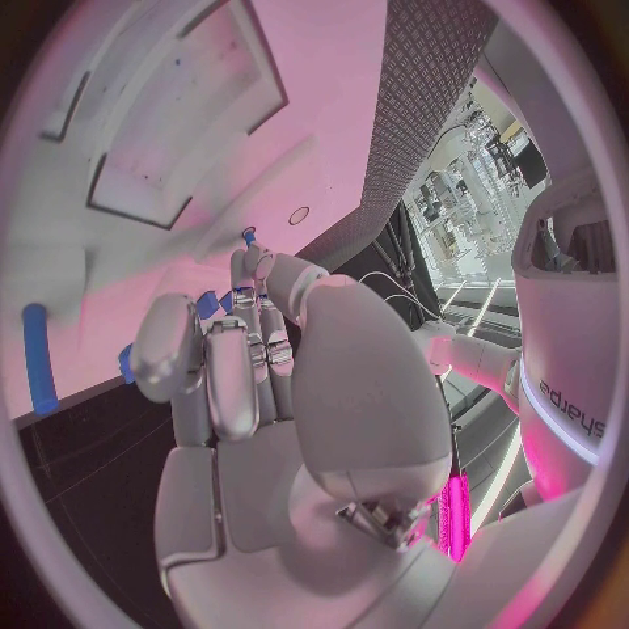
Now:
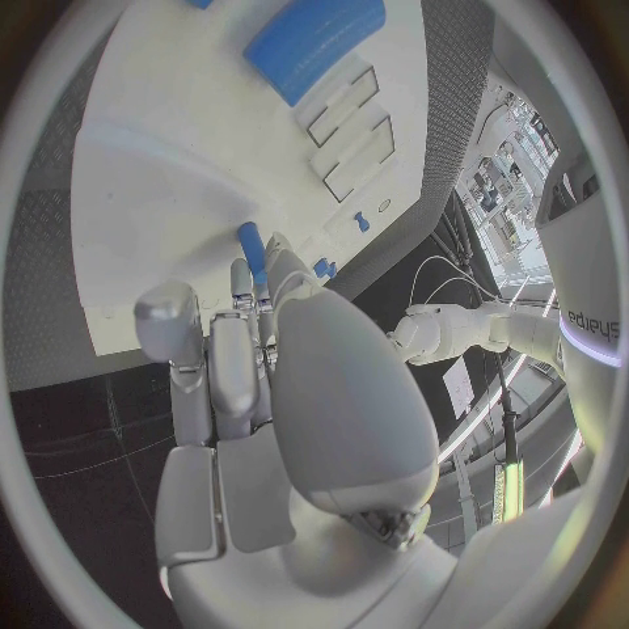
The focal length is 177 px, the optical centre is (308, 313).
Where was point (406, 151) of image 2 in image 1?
[337, 127]
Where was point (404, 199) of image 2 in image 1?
[335, 207]
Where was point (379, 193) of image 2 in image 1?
[285, 197]
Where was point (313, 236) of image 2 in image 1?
[174, 272]
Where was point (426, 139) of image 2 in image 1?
[376, 118]
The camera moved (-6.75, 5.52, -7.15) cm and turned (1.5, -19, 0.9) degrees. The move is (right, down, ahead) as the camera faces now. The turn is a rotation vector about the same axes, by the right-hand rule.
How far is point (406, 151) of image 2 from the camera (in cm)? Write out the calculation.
In image 1: (337, 127)
Lens distortion: too large to triangulate
Depth ≈ 15.3 cm
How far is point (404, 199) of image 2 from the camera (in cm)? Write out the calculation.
In image 1: (335, 207)
Lens distortion: too large to triangulate
Depth ≈ 25.0 cm
